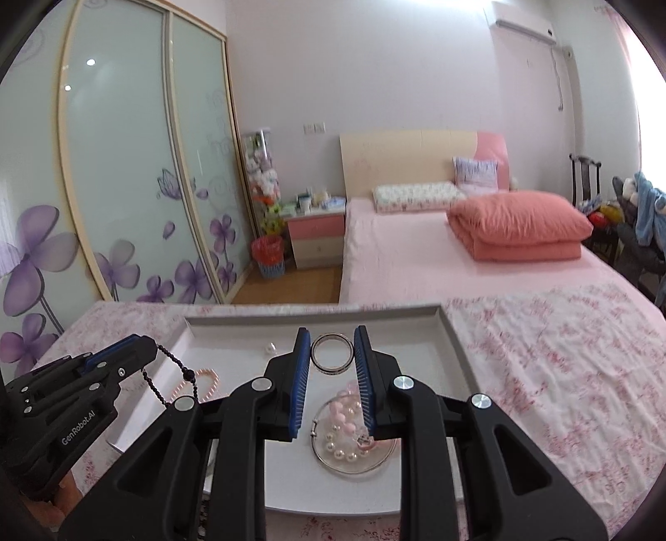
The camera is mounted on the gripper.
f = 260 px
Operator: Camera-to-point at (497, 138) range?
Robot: 169 cm
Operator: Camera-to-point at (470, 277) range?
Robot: 91 cm
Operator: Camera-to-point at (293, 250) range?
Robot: 205 cm
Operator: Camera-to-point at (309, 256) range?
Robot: 204 cm
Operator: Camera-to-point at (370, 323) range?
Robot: 28 cm
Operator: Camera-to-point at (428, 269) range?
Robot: 100 cm
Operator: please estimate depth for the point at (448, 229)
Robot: 133 cm
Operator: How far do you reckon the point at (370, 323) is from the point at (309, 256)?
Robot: 178 cm
